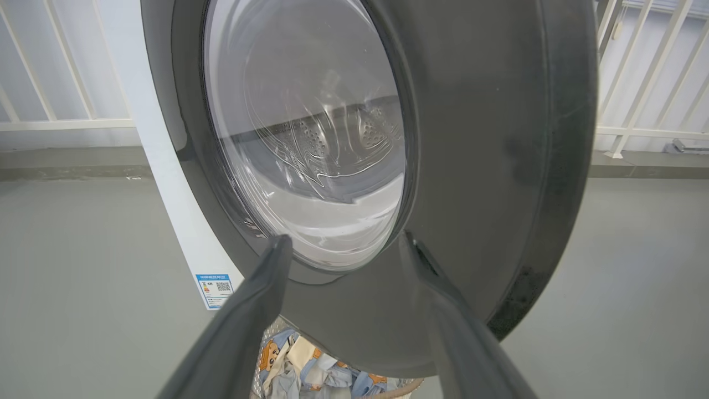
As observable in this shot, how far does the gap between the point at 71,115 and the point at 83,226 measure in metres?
0.595

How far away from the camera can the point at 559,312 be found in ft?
2.076

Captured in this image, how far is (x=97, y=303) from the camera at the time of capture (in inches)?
24.62

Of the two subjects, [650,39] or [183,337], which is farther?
[650,39]

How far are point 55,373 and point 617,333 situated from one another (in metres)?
1.167

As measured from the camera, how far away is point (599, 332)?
58.7cm

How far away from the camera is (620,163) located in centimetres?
125.9

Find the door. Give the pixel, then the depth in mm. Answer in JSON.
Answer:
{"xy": [471, 166], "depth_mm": 121}

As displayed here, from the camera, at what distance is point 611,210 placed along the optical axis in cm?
103.2

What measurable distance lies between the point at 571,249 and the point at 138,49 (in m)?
1.132

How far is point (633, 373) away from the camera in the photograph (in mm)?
506

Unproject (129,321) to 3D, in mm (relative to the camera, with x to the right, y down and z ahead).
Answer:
(-498, 282, 589)

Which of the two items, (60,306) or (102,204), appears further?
(102,204)

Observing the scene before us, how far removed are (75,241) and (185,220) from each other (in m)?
0.665

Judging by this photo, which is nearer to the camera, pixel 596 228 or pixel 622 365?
pixel 622 365

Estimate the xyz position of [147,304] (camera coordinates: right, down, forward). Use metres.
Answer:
(-0.487, 0.260, 0.631)

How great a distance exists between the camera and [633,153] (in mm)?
1361

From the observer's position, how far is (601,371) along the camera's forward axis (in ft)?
1.684
